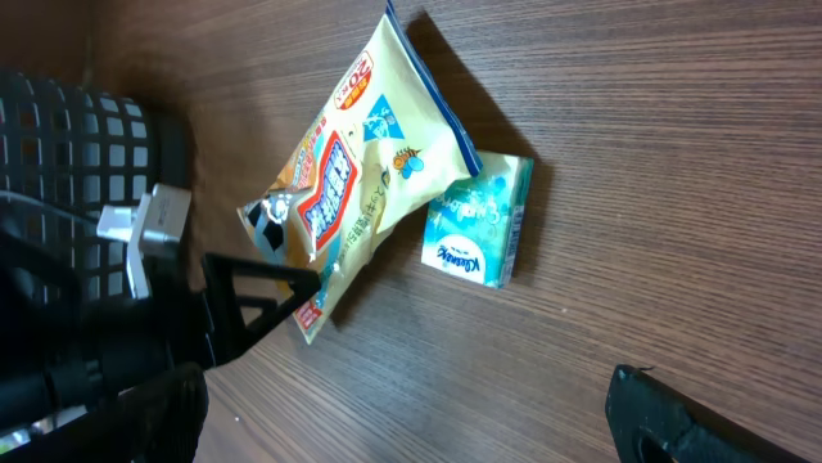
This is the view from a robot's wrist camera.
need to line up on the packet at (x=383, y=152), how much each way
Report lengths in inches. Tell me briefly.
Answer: It needs 0.6 in left and 0.4 in up.
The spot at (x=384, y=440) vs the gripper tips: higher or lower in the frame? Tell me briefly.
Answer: In the frame, the spot at (x=384, y=440) appears lower than the gripper tips.
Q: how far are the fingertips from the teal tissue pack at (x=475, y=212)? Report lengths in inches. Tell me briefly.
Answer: approx 6.0 in
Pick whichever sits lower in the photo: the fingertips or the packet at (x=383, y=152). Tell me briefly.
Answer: The fingertips are lower in the photo.
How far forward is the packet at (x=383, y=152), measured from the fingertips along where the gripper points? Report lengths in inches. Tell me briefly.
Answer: The packet at (x=383, y=152) is 6.7 in ahead.
